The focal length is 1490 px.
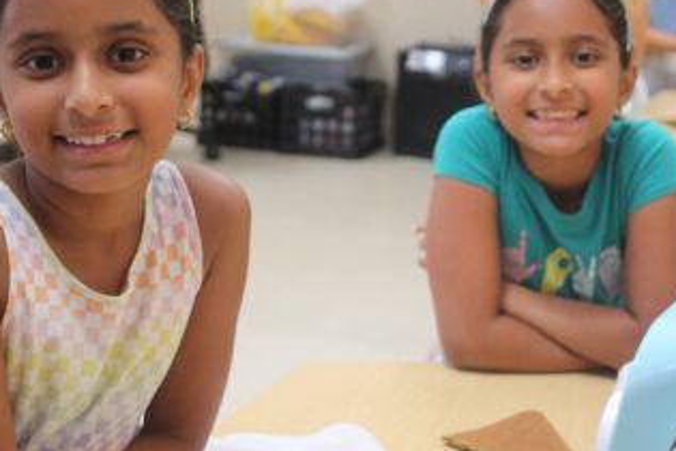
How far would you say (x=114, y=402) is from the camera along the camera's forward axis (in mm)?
1316

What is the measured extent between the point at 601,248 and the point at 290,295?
266 cm

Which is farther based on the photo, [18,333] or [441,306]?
[441,306]

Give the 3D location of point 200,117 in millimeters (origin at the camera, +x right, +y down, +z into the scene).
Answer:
(-619, -489, 6750)

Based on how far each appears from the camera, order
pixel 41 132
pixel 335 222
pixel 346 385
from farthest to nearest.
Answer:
pixel 335 222, pixel 346 385, pixel 41 132

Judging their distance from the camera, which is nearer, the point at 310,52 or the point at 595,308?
the point at 595,308

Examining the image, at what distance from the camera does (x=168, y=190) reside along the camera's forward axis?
1353 millimetres

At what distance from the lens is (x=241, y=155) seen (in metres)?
6.55

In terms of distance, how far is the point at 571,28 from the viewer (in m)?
1.78

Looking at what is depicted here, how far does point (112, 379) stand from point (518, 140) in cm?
72

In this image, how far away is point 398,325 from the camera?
4223mm

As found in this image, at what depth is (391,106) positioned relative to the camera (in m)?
6.89

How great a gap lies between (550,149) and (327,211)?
3.81m

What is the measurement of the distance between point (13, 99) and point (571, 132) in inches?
30.8

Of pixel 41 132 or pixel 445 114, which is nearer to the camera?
pixel 41 132

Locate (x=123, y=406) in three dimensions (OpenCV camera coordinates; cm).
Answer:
(-19, 16, 133)

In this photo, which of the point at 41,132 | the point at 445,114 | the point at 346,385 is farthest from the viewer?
the point at 445,114

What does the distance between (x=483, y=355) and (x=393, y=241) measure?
3431 mm

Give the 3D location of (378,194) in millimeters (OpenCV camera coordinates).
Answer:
(163, -124, 5911)

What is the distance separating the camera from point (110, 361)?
130 cm

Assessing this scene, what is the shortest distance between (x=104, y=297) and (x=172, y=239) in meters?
0.09

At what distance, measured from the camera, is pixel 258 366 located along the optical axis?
12.6 ft

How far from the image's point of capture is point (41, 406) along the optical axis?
4.19 feet
